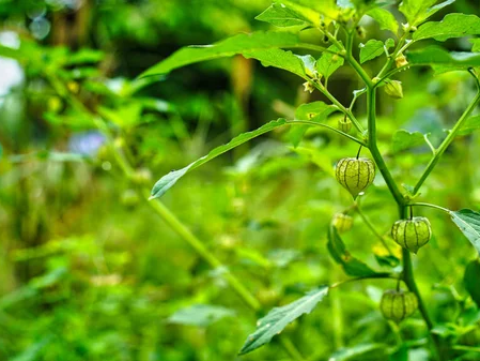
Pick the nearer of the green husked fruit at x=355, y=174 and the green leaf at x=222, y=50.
green leaf
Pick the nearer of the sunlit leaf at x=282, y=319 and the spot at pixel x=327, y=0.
spot at pixel x=327, y=0
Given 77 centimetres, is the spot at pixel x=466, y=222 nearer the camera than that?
Yes
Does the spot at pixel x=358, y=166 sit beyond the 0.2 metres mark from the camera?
Yes
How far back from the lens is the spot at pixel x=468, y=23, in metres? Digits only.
0.371
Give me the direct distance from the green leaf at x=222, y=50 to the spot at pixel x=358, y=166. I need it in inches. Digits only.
4.0
